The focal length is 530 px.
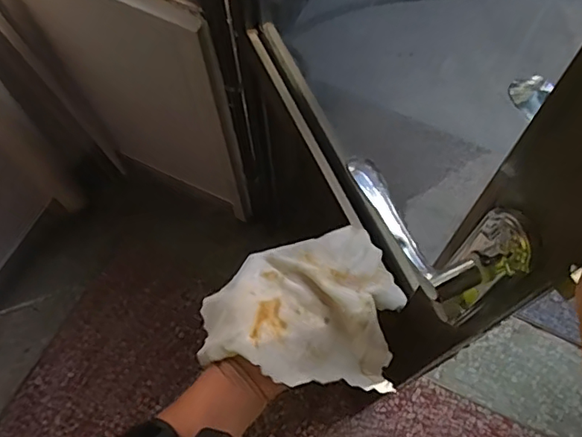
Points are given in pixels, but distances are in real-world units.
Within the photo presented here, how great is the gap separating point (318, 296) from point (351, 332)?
0.155 ft

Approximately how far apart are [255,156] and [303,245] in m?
0.638

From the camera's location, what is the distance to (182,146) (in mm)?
1511

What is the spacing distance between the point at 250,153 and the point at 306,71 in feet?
3.087

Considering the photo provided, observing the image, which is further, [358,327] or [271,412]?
[271,412]

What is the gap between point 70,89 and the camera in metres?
1.329

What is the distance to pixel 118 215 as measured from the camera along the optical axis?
4.987ft

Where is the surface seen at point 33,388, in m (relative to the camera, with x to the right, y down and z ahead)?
(-0.640, 0.424, 1.369)

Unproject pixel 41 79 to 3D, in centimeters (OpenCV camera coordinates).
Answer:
(-57.8, -32.3, 127.6)

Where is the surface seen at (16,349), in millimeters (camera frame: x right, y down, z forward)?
(-699, 334, 1404)

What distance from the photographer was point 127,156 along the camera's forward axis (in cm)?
152.0

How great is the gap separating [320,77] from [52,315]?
1220mm

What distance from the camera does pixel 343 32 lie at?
1929 mm

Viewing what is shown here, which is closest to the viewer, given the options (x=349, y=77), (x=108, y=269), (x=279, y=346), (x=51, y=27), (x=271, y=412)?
(x=279, y=346)

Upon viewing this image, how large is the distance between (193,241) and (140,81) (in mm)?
439

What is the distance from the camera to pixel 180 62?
4.397ft

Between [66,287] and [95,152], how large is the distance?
0.370 meters

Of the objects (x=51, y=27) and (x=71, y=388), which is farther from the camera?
(x=71, y=388)

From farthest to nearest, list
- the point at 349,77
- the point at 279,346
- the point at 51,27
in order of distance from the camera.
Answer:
the point at 349,77 → the point at 51,27 → the point at 279,346

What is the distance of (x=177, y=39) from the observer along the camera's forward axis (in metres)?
1.294

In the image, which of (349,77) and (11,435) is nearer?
(11,435)

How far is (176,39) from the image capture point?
128.9cm

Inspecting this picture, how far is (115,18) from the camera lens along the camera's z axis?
3.998 feet
